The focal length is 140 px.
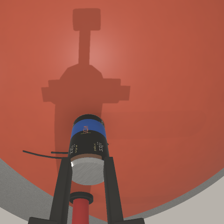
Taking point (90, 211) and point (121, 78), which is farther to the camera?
point (90, 211)

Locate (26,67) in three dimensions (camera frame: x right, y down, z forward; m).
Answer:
(-0.151, -0.082, 0.202)

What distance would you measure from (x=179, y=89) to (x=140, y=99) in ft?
0.31

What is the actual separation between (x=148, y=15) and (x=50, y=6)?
0.17 meters

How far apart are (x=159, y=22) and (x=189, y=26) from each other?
2.87 inches

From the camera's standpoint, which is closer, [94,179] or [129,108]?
[94,179]

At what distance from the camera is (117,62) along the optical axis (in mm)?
227

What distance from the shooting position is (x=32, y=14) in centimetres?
15.9

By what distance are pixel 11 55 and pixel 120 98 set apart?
0.23m

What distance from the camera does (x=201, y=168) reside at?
0.47 metres

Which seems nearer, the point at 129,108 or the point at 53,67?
the point at 53,67

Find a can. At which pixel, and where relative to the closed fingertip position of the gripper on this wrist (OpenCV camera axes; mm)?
[88, 149], offset (-9, 2, 56)

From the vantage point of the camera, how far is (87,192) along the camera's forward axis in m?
0.41

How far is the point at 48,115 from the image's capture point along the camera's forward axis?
0.838 ft

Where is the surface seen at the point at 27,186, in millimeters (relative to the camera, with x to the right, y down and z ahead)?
(-1434, 1328, 1803)

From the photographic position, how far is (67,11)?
0.562ft

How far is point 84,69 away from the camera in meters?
0.23

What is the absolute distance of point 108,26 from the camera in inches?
7.68
